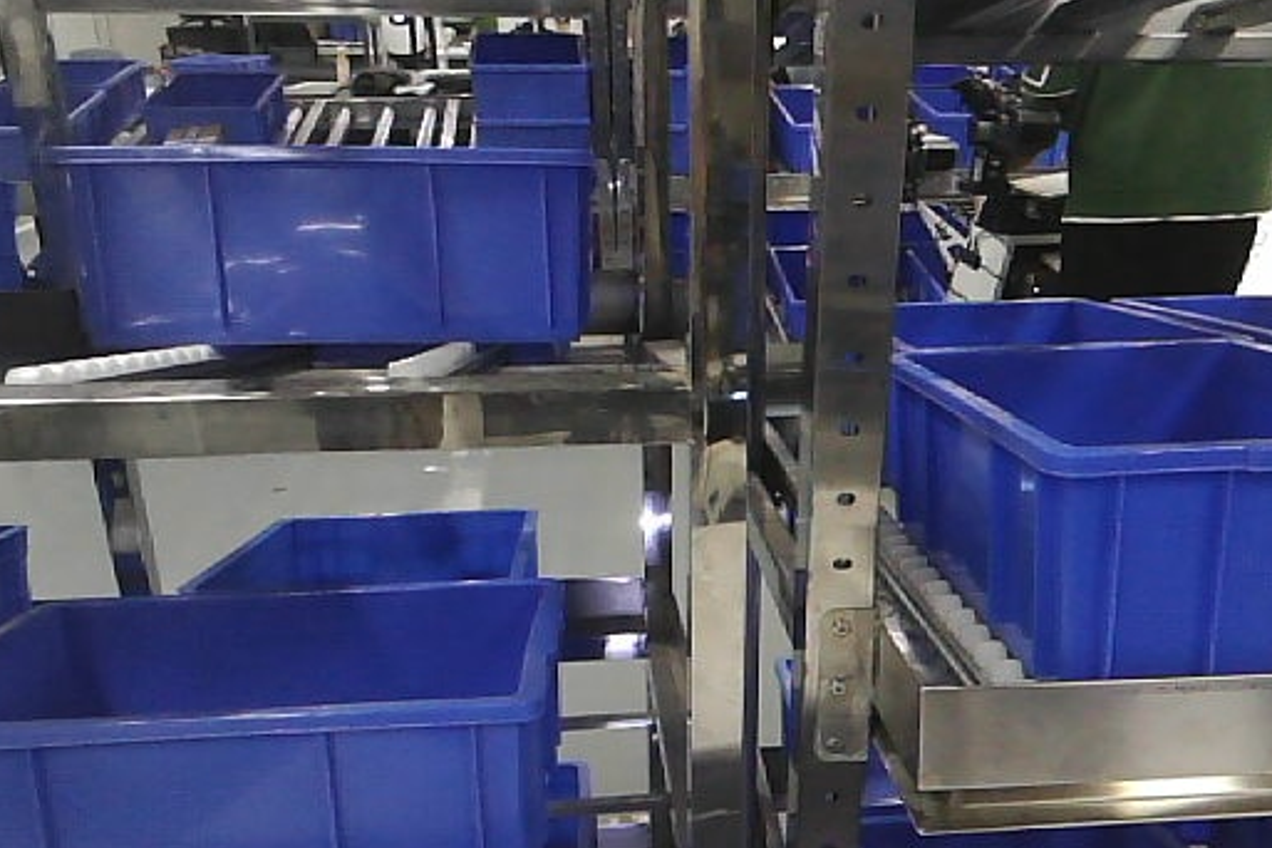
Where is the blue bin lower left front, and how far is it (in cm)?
(152, 767), 84.5 cm
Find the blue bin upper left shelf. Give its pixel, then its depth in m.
(271, 249), 1.108 m
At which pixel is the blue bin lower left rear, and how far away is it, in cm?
(375, 549), 156.5 cm
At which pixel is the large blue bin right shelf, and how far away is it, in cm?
(1169, 502), 74.6 cm
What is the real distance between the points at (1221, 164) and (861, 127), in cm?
216.5
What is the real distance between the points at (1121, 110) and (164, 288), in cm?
210.9
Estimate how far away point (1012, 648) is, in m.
0.858
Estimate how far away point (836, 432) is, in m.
0.812
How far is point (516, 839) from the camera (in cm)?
88.0
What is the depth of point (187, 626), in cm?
115.1
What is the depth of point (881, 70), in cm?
71.7
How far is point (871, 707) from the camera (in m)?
0.896
